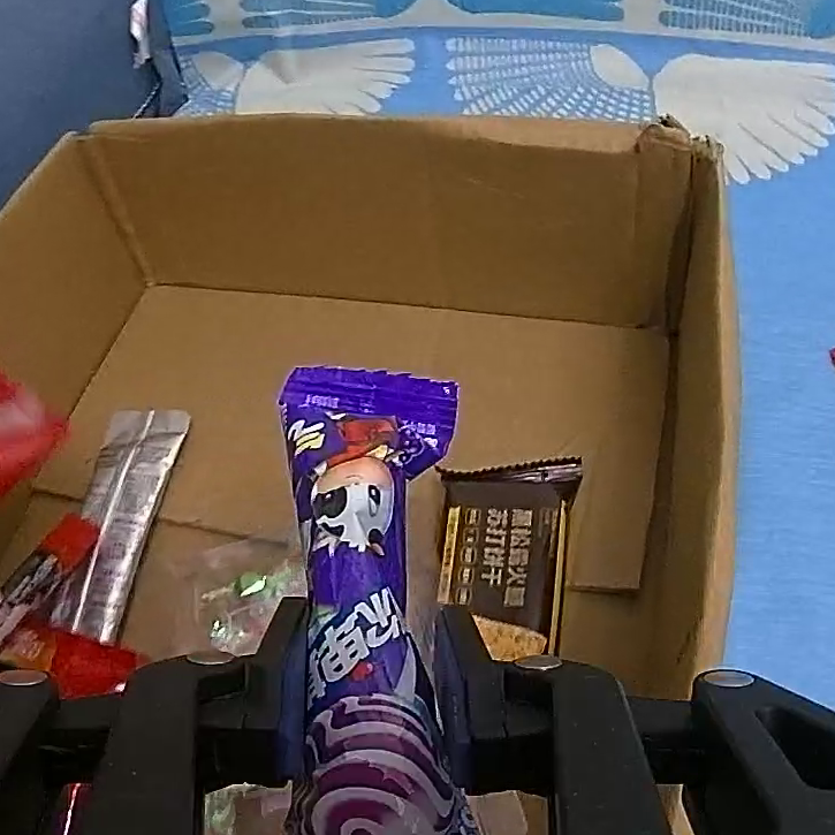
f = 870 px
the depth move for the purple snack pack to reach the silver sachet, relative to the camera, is farther
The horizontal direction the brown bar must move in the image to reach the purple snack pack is left.
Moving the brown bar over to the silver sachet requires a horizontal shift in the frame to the left.
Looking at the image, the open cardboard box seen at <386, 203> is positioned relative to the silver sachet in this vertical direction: up.
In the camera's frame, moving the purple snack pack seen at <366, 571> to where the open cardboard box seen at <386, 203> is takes 0.6cm to the right, 11.5cm up and 22.8cm forward.
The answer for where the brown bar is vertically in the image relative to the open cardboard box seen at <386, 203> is down.
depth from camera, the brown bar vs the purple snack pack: farther
